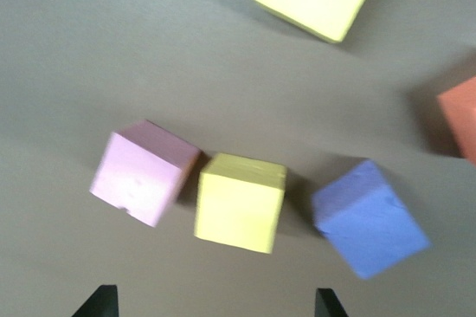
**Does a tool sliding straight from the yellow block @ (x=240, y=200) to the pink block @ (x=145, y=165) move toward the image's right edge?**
no

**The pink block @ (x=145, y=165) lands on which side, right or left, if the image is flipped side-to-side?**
right

